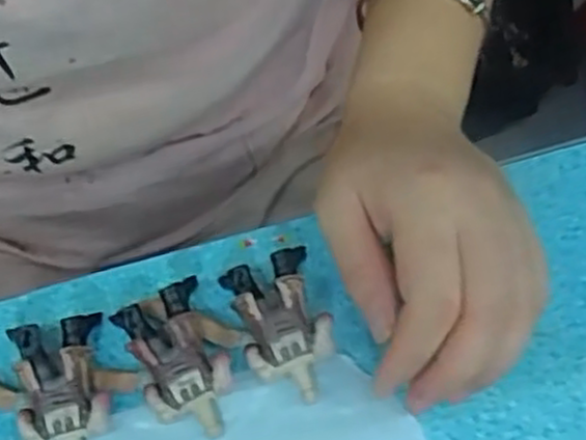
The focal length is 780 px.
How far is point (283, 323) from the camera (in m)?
0.299
